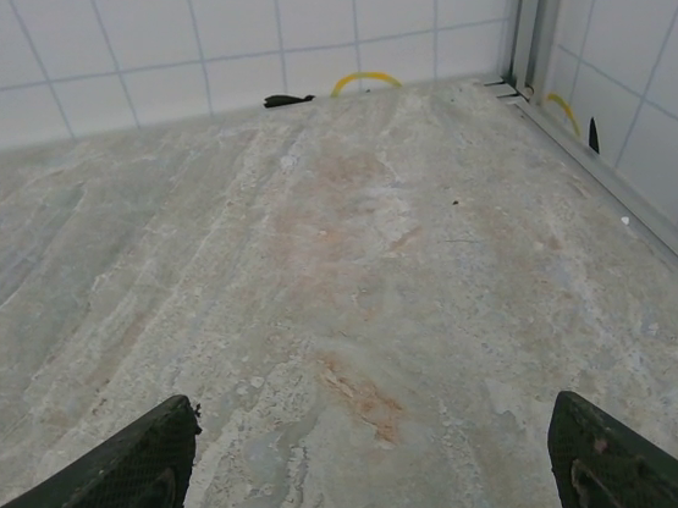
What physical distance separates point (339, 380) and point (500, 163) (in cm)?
20.5

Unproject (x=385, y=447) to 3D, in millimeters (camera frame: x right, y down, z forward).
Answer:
(19, 79, 195)

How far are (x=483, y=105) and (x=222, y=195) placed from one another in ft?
0.758

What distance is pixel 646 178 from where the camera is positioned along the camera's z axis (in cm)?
36.2

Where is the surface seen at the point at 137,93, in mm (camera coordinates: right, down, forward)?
(-186, -149, 446)

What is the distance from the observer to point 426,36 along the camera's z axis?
1.499 feet

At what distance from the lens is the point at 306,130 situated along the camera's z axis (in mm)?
396

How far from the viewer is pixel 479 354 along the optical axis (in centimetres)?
22.2

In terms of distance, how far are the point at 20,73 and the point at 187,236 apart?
10.00 inches

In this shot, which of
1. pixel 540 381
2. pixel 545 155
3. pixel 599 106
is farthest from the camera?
pixel 599 106

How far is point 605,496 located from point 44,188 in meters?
0.402

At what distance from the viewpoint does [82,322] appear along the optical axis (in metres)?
0.261

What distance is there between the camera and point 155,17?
40.7 centimetres

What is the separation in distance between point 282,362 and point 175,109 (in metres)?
0.327

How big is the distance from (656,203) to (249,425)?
13.44 inches

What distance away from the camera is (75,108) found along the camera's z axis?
17.50 inches

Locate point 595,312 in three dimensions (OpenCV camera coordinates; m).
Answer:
(0.129, 0.029, 0.233)

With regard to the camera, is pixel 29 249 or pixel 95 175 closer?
pixel 29 249

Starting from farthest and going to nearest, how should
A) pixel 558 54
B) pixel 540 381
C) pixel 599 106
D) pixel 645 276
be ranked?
1. pixel 558 54
2. pixel 599 106
3. pixel 645 276
4. pixel 540 381

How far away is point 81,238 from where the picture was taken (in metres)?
0.316

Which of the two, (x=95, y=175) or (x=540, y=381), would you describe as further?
(x=95, y=175)

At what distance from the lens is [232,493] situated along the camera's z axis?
0.187 metres

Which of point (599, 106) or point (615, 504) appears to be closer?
point (615, 504)
